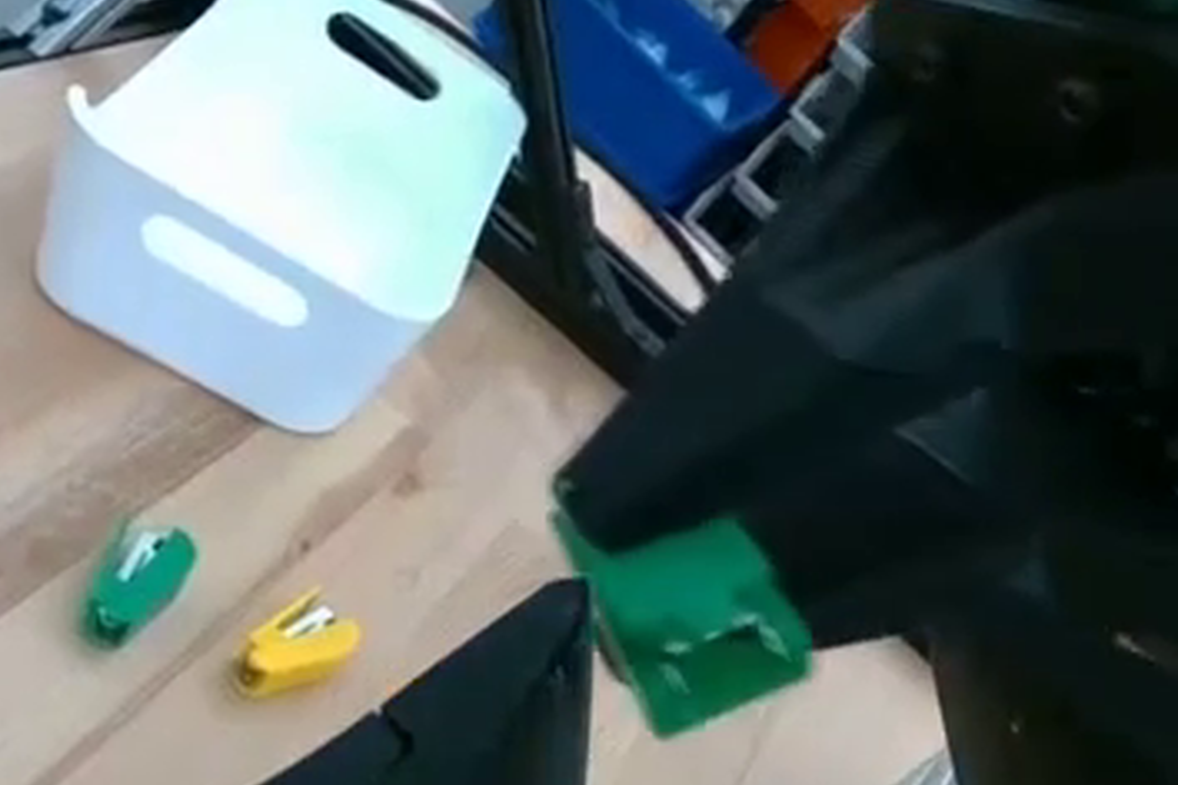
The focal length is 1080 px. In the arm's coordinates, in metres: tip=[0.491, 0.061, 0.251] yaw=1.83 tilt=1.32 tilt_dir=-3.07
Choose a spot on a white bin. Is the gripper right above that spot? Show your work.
White bin: at (271, 181)
Where the gripper would land: (761, 616)
Error right in the picture ≈ -0.073 m
Error up in the picture ≈ 0.373 m
Picture right, in the arm's axes = (cos(yaw), sin(yaw)) = (cos(1.83), sin(1.83)) = (-0.256, 0.967)
Picture up, in the arm's axes = (-sin(yaw), cos(yaw)) = (-0.967, -0.256)
Move = error right · picture right + error up · picture up = -0.073 · (-0.256, 0.967) + 0.373 · (-0.967, -0.256) = (-0.342, -0.166) m
Goal = tip + move = (0.491, 0.061) + (-0.342, -0.166) = (0.149, -0.105) m
Distance to move = √((-0.342)² + (-0.166)²) = 0.380 m
Lined up (within 0.02 m)? 0.380 ≥ 0.02, so no
